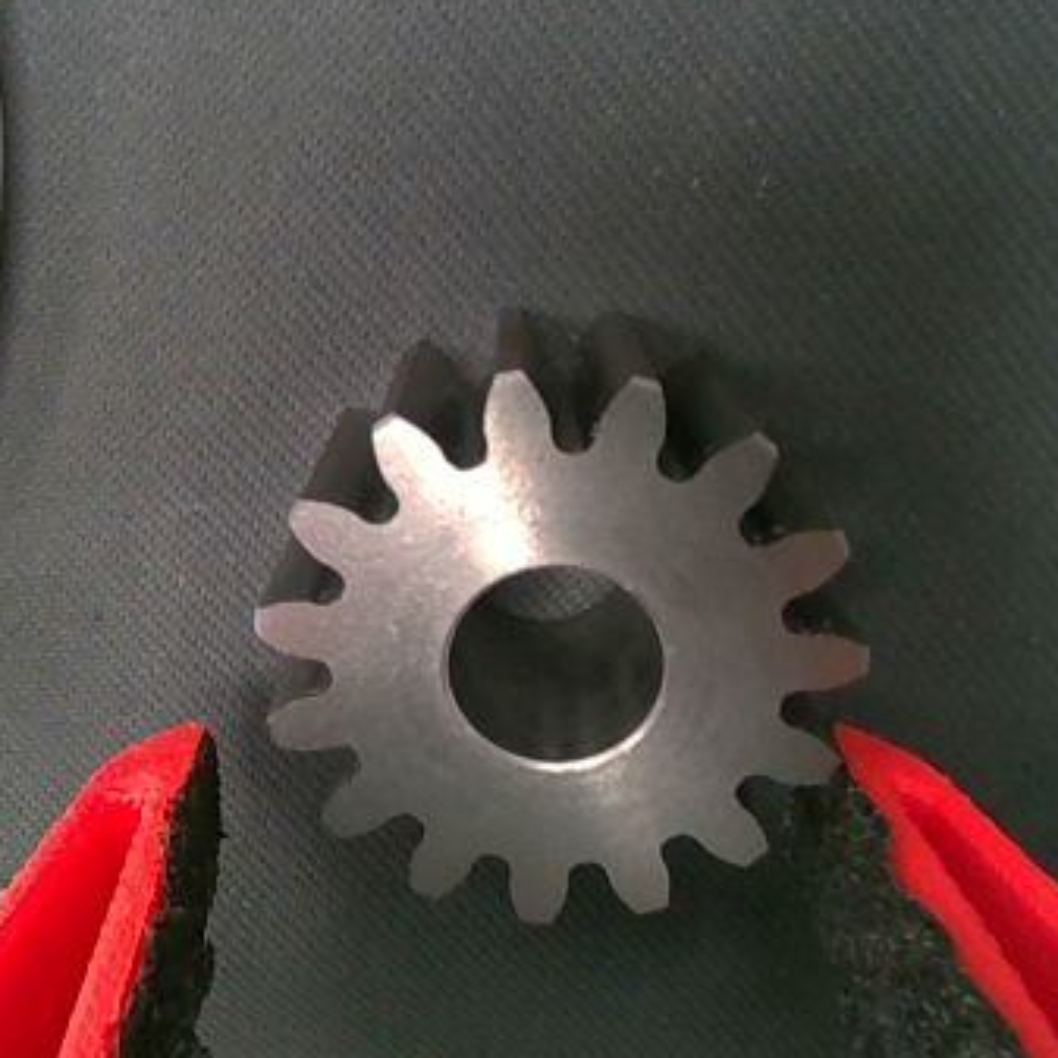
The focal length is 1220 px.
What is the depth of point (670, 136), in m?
0.095
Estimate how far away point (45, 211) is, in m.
0.101
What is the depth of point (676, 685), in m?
0.082
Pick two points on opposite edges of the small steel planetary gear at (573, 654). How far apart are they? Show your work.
Physical size ≈ 3.7 cm
Endpoints: (328, 449), (735, 790)
Size in pixels = √((735 - 328)² + (790 - 449)²) = 531 px
